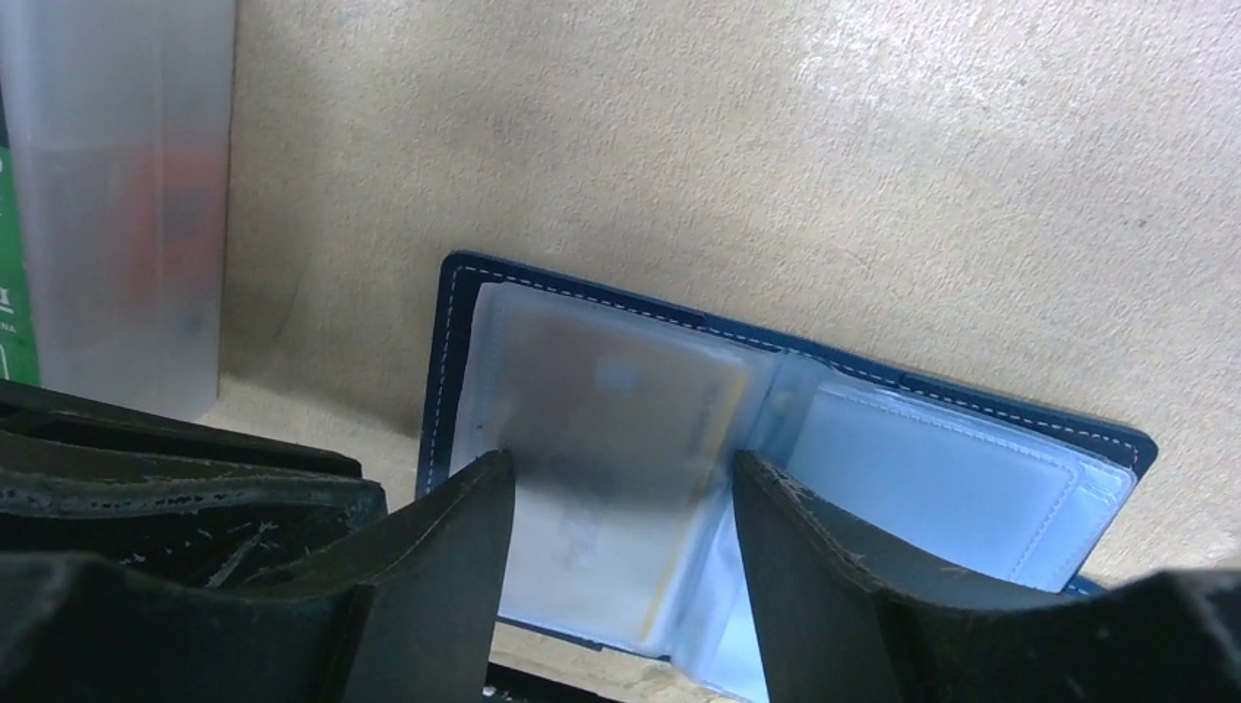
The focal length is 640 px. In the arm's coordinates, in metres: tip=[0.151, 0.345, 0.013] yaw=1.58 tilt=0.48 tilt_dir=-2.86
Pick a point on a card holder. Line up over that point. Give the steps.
Card holder: at (622, 387)
Going straight down, the gripper lands at: (627, 460)
Error right in the image ≈ -0.001 m
Error up in the image ≈ 0.019 m
Image right, in the arm's axes = (cos(yaw), sin(yaw)) = (cos(1.58), sin(1.58)) = (-0.009, 1.000)
Image up, in the arm's axes = (-sin(yaw), cos(yaw)) = (-1.000, -0.009)
Move = error right * image right + error up * image up = -0.001 * (-0.009, 1.000) + 0.019 * (-1.000, -0.009) = (-0.019, -0.001) m
New position = tip + move = (0.151, 0.345) + (-0.019, -0.001) = (0.132, 0.344) m
Distance to move = sqrt((-0.019)^2 + (-0.001)^2) = 0.019 m
Lined up to begin with (within 0.02 m)? 0.019 < 0.02, so yes
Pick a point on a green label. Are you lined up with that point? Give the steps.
Green label: at (19, 359)
Going straight down, the gripper lands at: (627, 460)
Error right in the image ≈ -0.104 m
Error up in the image ≈ 0.037 m
Image right, in the arm's axes = (cos(yaw), sin(yaw)) = (cos(1.58), sin(1.58)) = (-0.009, 1.000)
Image up, in the arm's axes = (-sin(yaw), cos(yaw)) = (-1.000, -0.009)
Move = error right * image right + error up * image up = -0.104 * (-0.009, 1.000) + 0.037 * (-1.000, -0.009) = (-0.036, -0.104) m
New position = tip + move = (0.151, 0.345) + (-0.036, -0.104) = (0.115, 0.241) m
Distance to move = sqrt((-0.036)^2 + (-0.104)^2) = 0.110 m
Lined up (within 0.02 m)? 0.110 >= 0.02, so no
